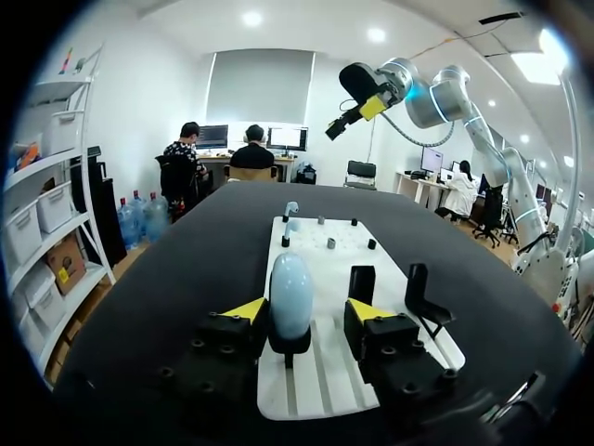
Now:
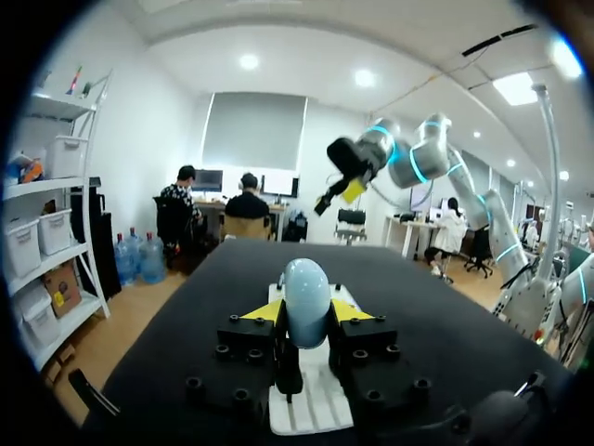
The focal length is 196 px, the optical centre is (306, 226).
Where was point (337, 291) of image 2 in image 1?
[353, 227]
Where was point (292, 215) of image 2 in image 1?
[300, 167]
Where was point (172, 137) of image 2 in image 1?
[173, 98]
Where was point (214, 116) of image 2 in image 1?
[217, 75]
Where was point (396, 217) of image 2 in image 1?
[407, 174]
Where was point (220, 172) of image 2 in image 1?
[225, 127]
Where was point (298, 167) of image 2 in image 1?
[306, 120]
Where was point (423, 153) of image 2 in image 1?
[444, 91]
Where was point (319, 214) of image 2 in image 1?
[333, 137]
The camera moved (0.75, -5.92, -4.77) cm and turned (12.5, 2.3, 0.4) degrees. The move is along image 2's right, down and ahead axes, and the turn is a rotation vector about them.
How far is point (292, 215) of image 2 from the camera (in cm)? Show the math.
In image 1: (300, 167)
Lens distortion: small
With the camera's turn undone = (300, 167) rotated by (-12.5, -2.3, -0.4) degrees = (292, 211)
Shift in y = 211 − 215 = -4 px, too small to triangulate
Estimated depth ≈ 286.0 cm
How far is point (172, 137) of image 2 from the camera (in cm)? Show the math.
In image 1: (173, 98)
Lens distortion: too large to triangulate
Estimated depth ≈ 204.5 cm
